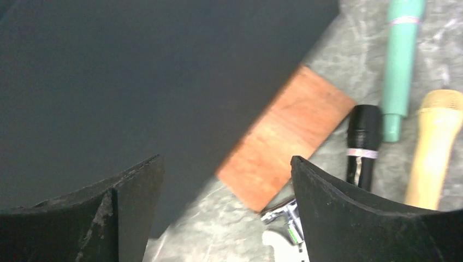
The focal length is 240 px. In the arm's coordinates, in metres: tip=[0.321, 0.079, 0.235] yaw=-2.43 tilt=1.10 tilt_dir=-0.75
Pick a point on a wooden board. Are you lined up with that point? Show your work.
Wooden board: pixel (251, 169)
Spot straight below the gripper: (264, 172)
Gap right in the image: about -0.020 m
Gap up in the image: about 0.005 m
Image right, in the arm's axes = (cos(yaw), sin(yaw)) = (cos(-2.43), sin(-2.43)) = (-0.757, -0.653)
Image up, in the arm's axes = (-sin(yaw), cos(yaw)) = (0.653, -0.757)
Move = gap right * image right + gap up * image up = -0.020 * (-0.757, -0.653) + 0.005 * (0.653, -0.757) = (0.018, 0.009) m
Target = tip + move = (0.321, 0.079) + (0.018, 0.009) = (0.339, 0.088) m
Length of the move = sqrt(0.018^2 + 0.009^2) = 0.02012 m
Lined up (within 0.02 m)? 0.02012 >= 0.02, so no
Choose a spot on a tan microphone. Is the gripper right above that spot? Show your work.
Tan microphone: pixel (434, 148)
Spot straight below the gripper: (264, 172)
Gap right in the image: about 0.216 m
Gap up in the image: about 0.026 m
Image right, in the arm's axes = (cos(yaw), sin(yaw)) = (cos(-2.43), sin(-2.43)) = (-0.757, -0.653)
Image up, in the arm's axes = (-sin(yaw), cos(yaw)) = (0.653, -0.757)
Move = gap right * image right + gap up * image up = 0.216 * (-0.757, -0.653) + 0.026 * (0.653, -0.757) = (-0.147, -0.161) m
Target = tip + move = (0.321, 0.079) + (-0.147, -0.161) = (0.174, -0.082) m
Length of the move = sqrt((-0.147)^2 + (-0.161)^2) = 0.218 m
Lined up (within 0.02 m)? 0.218 >= 0.02, so no
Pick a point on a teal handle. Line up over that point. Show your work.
Teal handle: pixel (401, 65)
Spot straight below the gripper: (264, 172)
Gap right in the image: about 0.197 m
Gap up in the image: about 0.142 m
Image right, in the arm's axes = (cos(yaw), sin(yaw)) = (cos(-2.43), sin(-2.43)) = (-0.757, -0.653)
Image up, in the arm's axes = (-sin(yaw), cos(yaw)) = (0.653, -0.757)
Move = gap right * image right + gap up * image up = 0.197 * (-0.757, -0.653) + 0.142 * (0.653, -0.757) = (-0.056, -0.236) m
Target = tip + move = (0.321, 0.079) + (-0.056, -0.236) = (0.265, -0.157) m
Length of the move = sqrt((-0.056)^2 + (-0.236)^2) = 0.243 m
Lined up before moving (within 0.02 m)? 0.243 >= 0.02, so no
